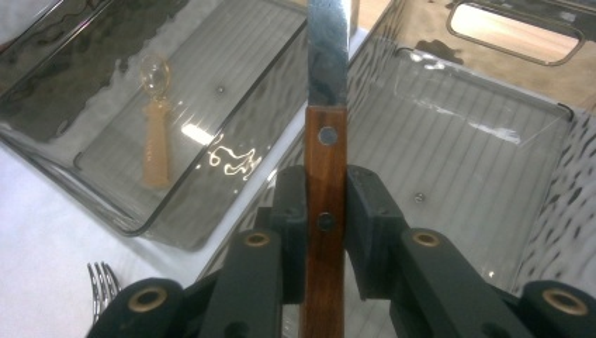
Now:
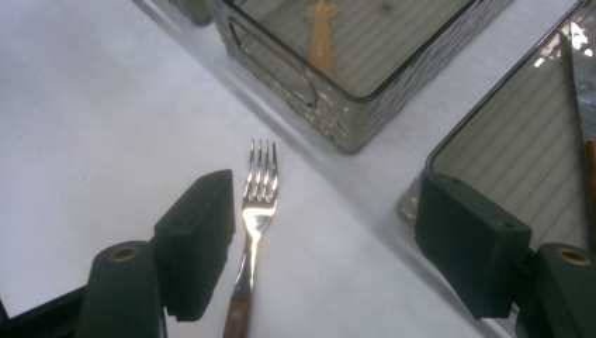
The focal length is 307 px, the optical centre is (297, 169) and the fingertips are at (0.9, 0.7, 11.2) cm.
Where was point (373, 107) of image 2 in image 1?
[168, 224]
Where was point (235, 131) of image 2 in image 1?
[84, 251]
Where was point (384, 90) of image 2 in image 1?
[159, 216]
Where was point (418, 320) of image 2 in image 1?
out of view
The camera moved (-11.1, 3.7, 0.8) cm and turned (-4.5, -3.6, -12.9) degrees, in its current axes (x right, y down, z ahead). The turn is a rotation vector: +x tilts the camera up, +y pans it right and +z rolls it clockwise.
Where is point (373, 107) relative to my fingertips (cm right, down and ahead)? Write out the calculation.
In image 1: (168, 224)
Lens distortion: small
Without the rotation = (168, 224) rotated by (4.5, 3.6, 12.9) degrees = (185, 172)
Parallax in x = 185 - 373 = -188 px
Pixels from centre = 185 - 297 = -112 px
Depth = (focal length * move right - pixels from centre * move ahead) / parallax = (307 * (-11.1) - (-112) * 0.8) / (-188) = (-3407.7 - (-89.6)) / (-188) = -3318.1 / (-188) = 17.6 cm
Right of the camera = (x - centre x) * depth / focal length = (373 - 297) * 17.6 / 307 = 4.4 cm
Down from the camera = (y - centre y) * depth / focal length = (107 - 169) * 17.6 / 307 = -3.6 cm
From the fingertips = (right, down, depth) - fingertips = (4.4, -3.6, 17.6) - (0.9, 0.7, 11.2) = (3.5, -4.3, 6.4) cm
Would the fingertips close on that exact spot? no
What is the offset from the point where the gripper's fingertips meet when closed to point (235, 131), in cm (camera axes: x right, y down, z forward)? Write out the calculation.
In image 1: (84, 251)
Lens distortion: small
Without the rotation = (84, 251) rotated by (4.5, 3.6, 12.9) degrees = (104, 178)
Parallax in x = 104 - 235 = -131 px
Pixels from centre = 104 - 297 = -193 px
Depth = (focal length * move right - pixels from centre * move ahead) / parallax = (307 * (-11.1) - (-193) * 0.8) / (-131) = (-3407.7 - (-154.4)) / (-131) = -3253.3 / (-131) = 24.8 cm
Right of the camera = (x - centre x) * depth / focal length = (235 - 297) * 24.8 / 307 = -5.0 cm
Down from the camera = (y - centre y) * depth / focal length = (131 - 169) * 24.8 / 307 = -3.1 cm
From the fingertips = (right, down, depth) - fingertips = (-5.0, -3.1, 24.8) - (0.9, 0.7, 11.2) = (-5.9, -3.8, 13.6) cm
Would the fingertips close on that exact spot? no
